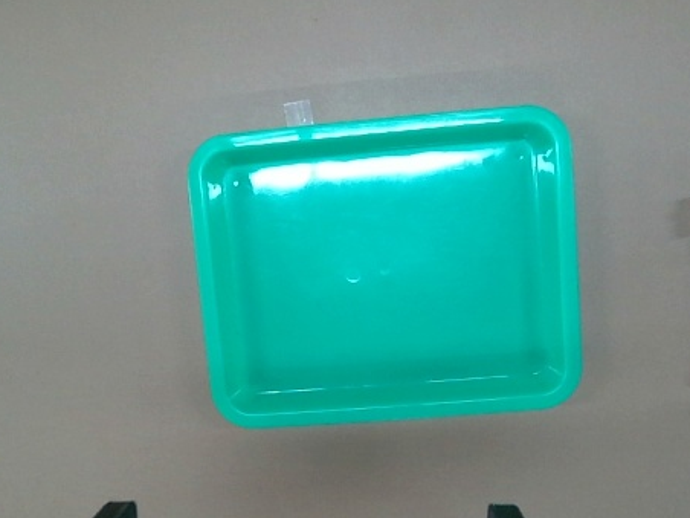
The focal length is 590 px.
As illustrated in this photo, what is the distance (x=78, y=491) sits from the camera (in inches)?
22.70

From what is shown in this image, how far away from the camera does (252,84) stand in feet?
1.76

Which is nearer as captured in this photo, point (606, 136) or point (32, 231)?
point (606, 136)

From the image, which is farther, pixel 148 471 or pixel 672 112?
pixel 148 471

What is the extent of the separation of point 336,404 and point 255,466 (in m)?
0.11

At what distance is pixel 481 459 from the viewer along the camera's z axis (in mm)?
549

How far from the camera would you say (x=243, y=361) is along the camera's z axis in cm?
54.9

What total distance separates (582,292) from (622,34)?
226mm

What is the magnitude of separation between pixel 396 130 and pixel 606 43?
198 mm

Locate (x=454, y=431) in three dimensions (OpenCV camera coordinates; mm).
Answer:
(103, 163, 549)

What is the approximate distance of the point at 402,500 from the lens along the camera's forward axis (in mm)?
557

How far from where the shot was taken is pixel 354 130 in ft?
1.70

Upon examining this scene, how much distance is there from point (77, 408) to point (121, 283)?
13.3cm

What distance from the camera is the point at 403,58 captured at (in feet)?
1.73

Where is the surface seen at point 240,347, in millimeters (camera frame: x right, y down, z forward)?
(-97, 82, 547)

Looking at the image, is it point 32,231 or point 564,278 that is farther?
point 32,231

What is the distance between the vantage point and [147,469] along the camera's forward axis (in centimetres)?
57.1

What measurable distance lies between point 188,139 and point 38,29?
16.7 cm

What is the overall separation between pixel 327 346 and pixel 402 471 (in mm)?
141

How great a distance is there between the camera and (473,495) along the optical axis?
552 mm

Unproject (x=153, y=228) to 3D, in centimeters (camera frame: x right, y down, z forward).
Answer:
(-17.8, -2.8, 55.3)
